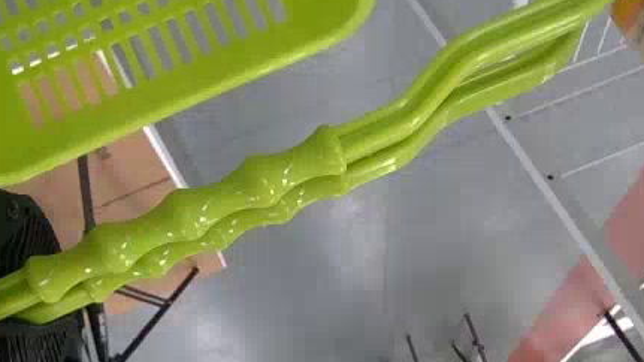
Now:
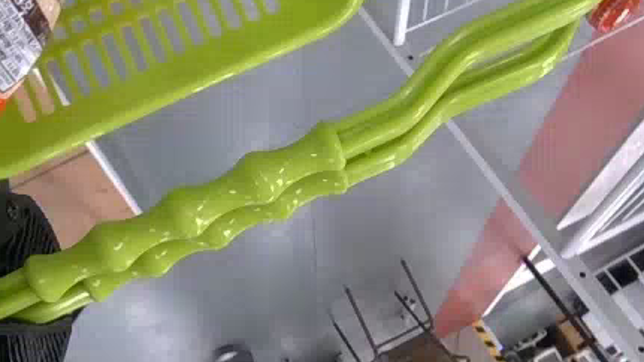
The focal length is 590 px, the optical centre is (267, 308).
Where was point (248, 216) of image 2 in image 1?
moved
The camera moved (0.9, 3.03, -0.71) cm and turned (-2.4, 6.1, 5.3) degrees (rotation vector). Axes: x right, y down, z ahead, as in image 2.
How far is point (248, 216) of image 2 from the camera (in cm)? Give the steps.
Match in image 1: it moved, so can't triangulate
Depth ~ 17.1 cm
